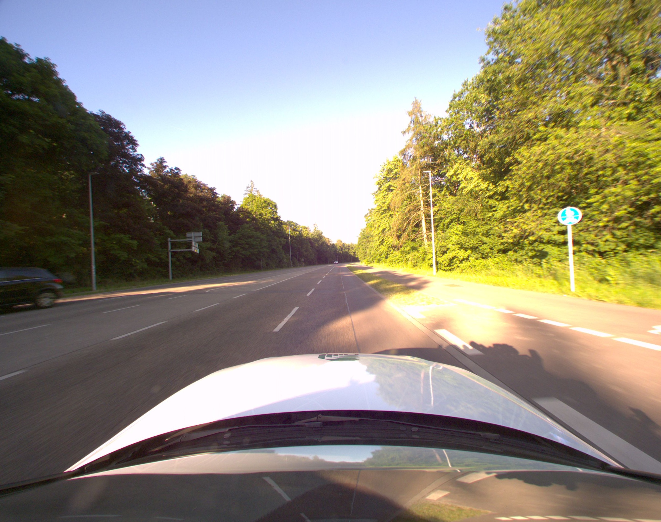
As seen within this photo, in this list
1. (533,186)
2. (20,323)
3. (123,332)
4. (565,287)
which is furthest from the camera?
(533,186)

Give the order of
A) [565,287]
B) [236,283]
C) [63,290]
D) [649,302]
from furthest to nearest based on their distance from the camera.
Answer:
[236,283] > [63,290] > [565,287] > [649,302]

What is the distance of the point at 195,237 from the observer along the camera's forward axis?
2722cm

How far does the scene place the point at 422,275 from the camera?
69.2 feet

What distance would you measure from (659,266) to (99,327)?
16.1m

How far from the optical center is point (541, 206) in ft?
47.1

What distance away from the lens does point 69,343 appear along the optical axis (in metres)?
4.98

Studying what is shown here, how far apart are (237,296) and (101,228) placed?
1690cm

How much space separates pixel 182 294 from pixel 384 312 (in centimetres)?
1106

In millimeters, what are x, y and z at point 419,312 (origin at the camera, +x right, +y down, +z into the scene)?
(2497, 1546, 7347)

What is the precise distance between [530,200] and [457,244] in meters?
5.36

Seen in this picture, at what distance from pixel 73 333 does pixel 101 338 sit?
1.20 meters

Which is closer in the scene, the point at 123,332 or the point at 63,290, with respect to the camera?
the point at 123,332

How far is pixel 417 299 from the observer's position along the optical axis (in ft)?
31.2

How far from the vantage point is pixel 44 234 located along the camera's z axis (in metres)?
16.2

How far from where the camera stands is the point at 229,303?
962 centimetres

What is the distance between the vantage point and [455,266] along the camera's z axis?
19.5 m

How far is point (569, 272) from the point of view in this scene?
9763mm

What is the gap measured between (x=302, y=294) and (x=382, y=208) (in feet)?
110

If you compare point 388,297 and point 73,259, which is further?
point 73,259

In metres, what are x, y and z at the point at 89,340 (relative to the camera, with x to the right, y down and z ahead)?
(-5.02, 1.63, 5.06)

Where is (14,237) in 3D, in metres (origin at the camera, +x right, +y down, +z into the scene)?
(-19.17, -1.30, 14.79)
